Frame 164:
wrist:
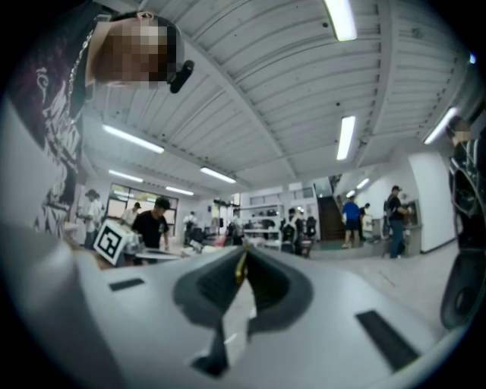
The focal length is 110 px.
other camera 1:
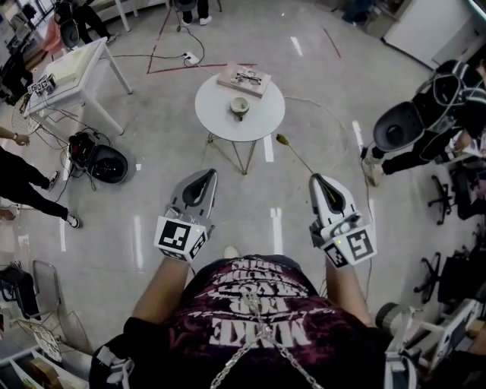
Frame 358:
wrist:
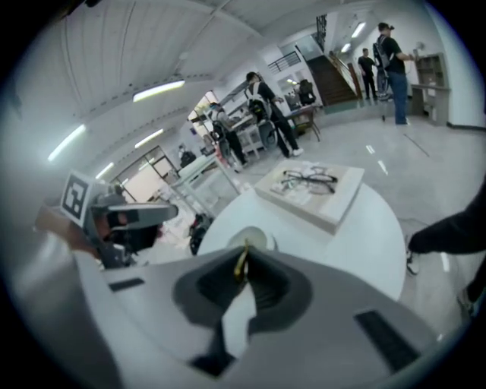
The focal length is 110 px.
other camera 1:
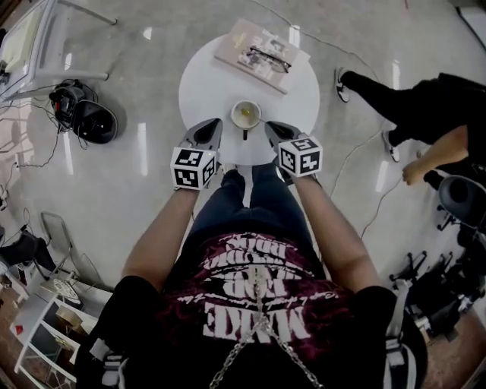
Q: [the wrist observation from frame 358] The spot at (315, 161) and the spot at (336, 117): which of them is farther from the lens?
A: The spot at (336, 117)
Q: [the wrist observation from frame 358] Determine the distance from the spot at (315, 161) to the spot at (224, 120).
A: 2.10 m
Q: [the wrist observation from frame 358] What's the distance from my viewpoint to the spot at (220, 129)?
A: 2.46 m
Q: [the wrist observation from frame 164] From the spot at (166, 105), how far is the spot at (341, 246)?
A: 5.82 m
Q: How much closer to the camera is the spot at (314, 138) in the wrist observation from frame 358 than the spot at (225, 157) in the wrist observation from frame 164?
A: 0.77 m
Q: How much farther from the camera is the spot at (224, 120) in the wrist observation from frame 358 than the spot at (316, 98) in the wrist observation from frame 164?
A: 1.08 m
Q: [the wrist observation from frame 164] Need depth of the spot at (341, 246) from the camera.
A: 2.99 m
